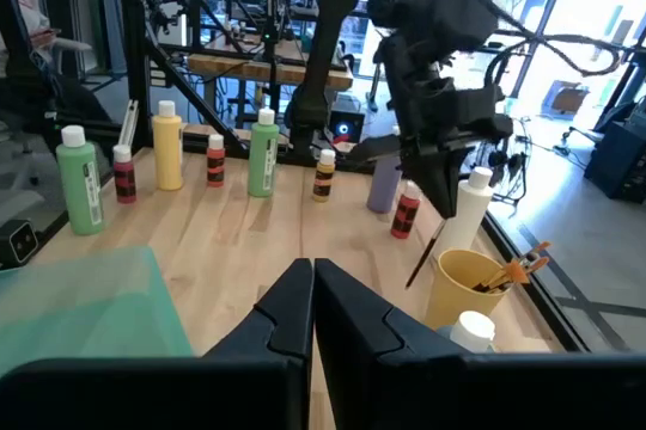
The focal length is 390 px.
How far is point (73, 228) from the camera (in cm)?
58.9
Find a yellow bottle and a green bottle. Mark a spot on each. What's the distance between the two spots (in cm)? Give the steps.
Yellow bottle: pixel (168, 130), depth ≈ 67.1 cm
Green bottle: pixel (77, 159), depth ≈ 53.5 cm
Difference in the image plane ≈ 11.0 cm
Depth difference = 67.1 - 53.5 = 13.6 cm
Distance = √(difference in the image plane² + depth difference²) = √(11.0² + 13.6²) = 17.5 cm
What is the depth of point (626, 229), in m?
2.525
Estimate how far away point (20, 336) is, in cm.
42.7
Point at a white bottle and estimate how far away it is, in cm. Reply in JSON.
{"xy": [475, 192], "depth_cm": 55.5}
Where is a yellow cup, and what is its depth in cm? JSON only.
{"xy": [465, 266], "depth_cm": 47.7}
